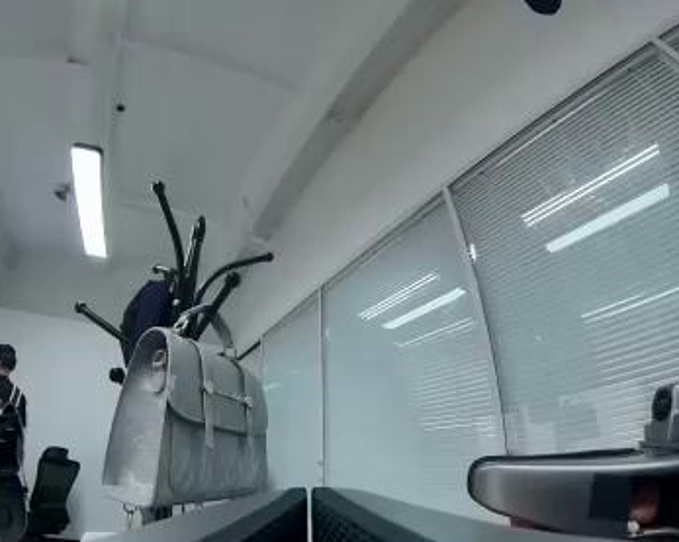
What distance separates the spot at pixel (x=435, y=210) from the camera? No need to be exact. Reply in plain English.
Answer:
The scene depth at the spot at pixel (x=435, y=210) is 1.4 meters.
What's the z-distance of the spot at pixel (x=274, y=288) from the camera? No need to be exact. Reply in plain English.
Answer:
The camera sees the spot at pixel (x=274, y=288) at a depth of 2.8 meters.
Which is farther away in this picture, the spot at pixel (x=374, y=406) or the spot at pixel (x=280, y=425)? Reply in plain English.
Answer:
Checking the spot at pixel (x=374, y=406) against the spot at pixel (x=280, y=425), the farther from the camera turns out to be the spot at pixel (x=280, y=425).
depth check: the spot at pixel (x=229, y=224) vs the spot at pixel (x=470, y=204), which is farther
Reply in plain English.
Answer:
Checking the spot at pixel (x=229, y=224) against the spot at pixel (x=470, y=204), the farther from the camera turns out to be the spot at pixel (x=229, y=224).
